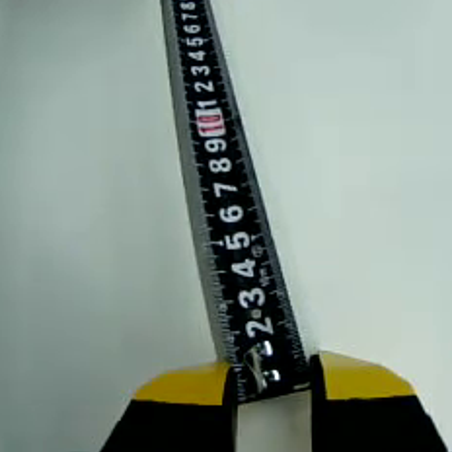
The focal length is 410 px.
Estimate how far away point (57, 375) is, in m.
0.123
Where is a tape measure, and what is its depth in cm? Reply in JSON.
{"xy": [238, 263], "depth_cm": 13.2}
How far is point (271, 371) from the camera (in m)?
0.113
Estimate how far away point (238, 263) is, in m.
0.132
